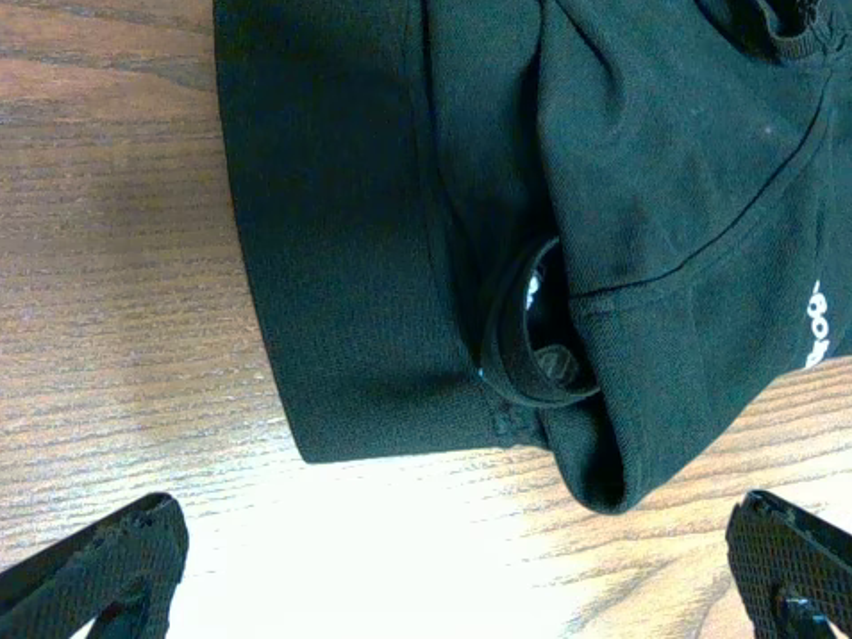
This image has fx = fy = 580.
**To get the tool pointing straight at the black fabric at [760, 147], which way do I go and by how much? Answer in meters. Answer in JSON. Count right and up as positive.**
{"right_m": 0.115, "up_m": 0.034}

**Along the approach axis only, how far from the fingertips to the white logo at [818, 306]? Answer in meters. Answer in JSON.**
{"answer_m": 0.134}

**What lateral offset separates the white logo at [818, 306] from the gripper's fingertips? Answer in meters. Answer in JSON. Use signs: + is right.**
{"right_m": 0.141}

